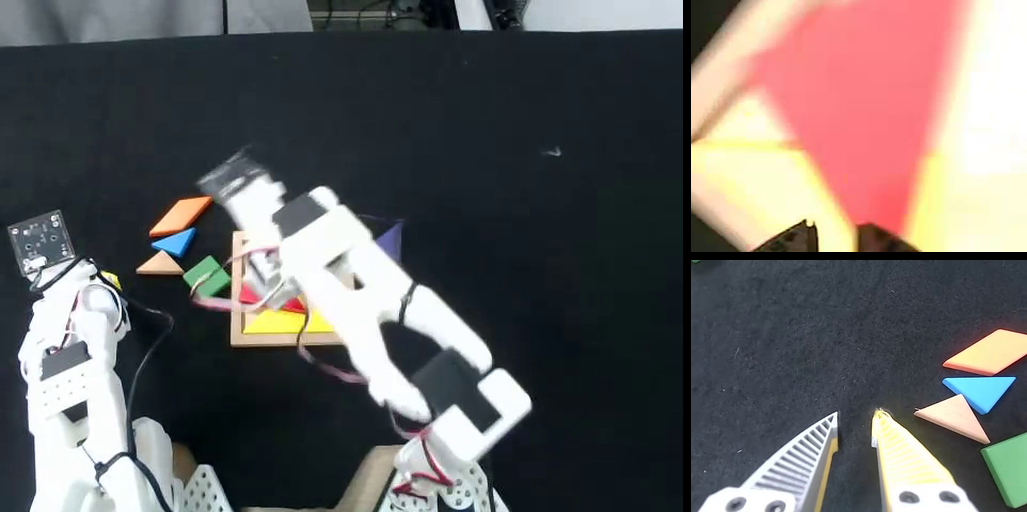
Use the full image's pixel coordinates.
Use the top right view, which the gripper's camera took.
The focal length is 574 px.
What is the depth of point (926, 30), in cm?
14.9
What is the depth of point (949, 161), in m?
0.16
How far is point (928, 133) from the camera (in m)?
0.16
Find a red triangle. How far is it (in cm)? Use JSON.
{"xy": [867, 85], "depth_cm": 15.4}
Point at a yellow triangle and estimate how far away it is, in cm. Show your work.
Pixel: (759, 188)
Edges: (759, 230), (817, 175)
Size in pixels = sqrt((817 - 759)^2 + (230 - 175)^2) = 80 px
Actual size: about 2.4 cm
Distance from the camera = focal length * actual size / size in pixels = 574 * 2.4 / 80 = 17.2 cm
